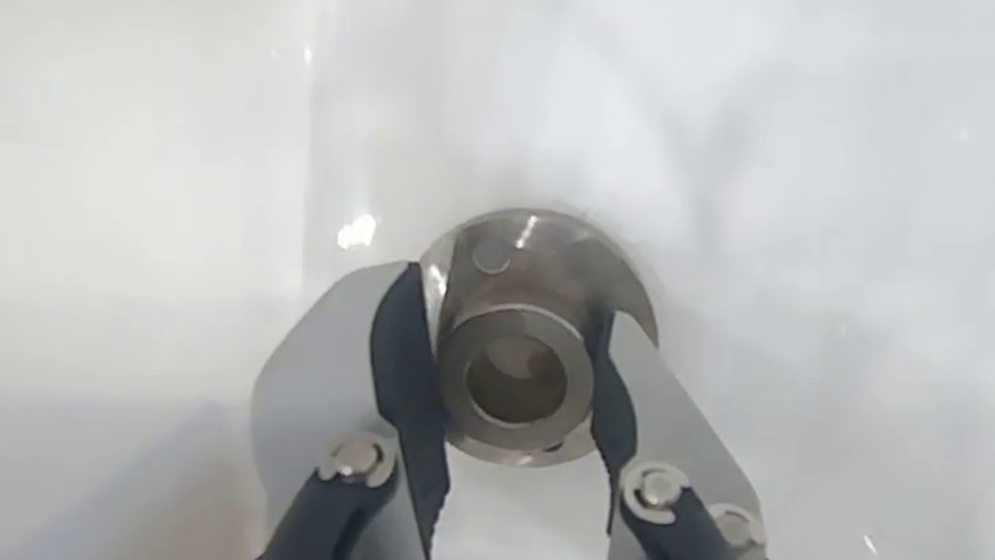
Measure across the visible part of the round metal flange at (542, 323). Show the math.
Actual span ≈ 5.1 cm
Opposite edges: (524, 208), (564, 460)
Span in the image = √((564 - 524)² + (460 - 208)²) = 255 px
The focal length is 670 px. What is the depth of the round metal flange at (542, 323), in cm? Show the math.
Depth = focal length · actual span / span in the image = 670 · 5.1 / 255 = 13.4 cm
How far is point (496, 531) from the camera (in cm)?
15.8
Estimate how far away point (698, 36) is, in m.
0.119
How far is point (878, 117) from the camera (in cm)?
12.0
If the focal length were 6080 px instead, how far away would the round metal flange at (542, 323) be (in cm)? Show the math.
Depth = focal length · actual span / span in the image = 6080 · 5.1 / 255 = 121.6 cm
